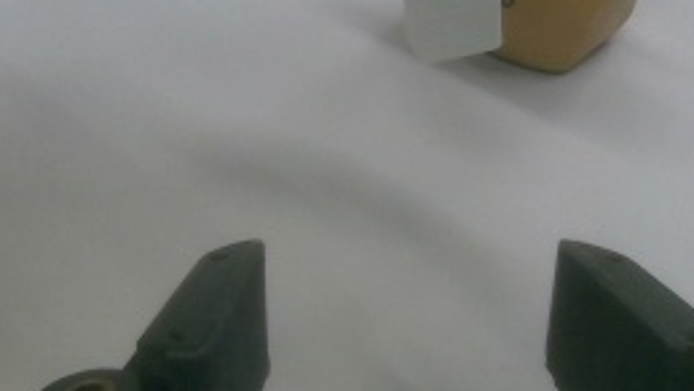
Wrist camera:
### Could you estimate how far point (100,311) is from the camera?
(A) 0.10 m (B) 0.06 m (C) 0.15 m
C

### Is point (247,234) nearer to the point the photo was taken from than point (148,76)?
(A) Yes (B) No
A

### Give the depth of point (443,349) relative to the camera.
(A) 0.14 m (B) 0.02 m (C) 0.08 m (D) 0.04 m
A

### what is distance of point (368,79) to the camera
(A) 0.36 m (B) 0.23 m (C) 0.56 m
B

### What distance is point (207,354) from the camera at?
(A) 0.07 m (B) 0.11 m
A

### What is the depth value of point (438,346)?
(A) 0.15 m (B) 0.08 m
A

